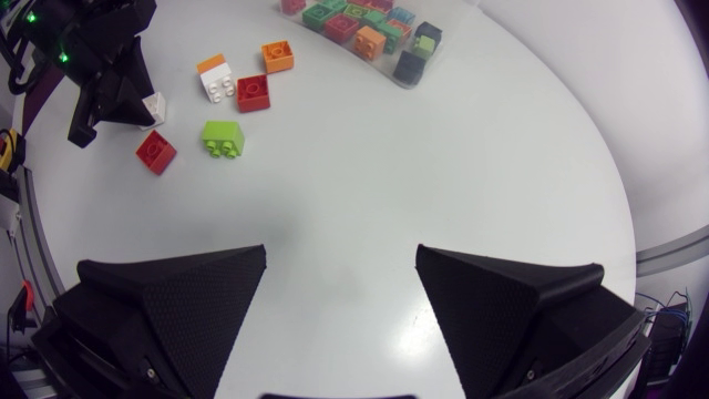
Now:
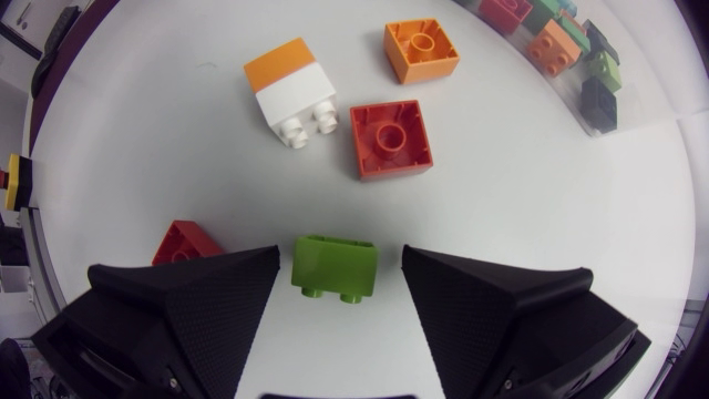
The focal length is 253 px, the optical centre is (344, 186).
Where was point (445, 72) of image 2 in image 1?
[289, 65]
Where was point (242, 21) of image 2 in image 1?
[197, 48]
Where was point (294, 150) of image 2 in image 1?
[214, 103]
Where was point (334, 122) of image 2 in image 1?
[232, 88]
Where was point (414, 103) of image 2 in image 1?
[265, 75]
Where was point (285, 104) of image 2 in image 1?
[211, 77]
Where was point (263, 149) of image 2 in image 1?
[200, 104]
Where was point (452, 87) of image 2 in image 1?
[295, 72]
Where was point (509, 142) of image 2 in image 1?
[326, 94]
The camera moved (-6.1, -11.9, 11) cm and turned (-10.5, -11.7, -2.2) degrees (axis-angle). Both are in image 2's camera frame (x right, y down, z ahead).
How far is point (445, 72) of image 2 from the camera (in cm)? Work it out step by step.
In image 1: (289, 65)
Lens distortion: too large to triangulate
Depth ≈ 12.2 cm
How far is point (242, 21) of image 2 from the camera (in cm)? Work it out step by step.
In image 1: (197, 48)
Lens distortion: too large to triangulate
Depth ≈ 14.7 cm
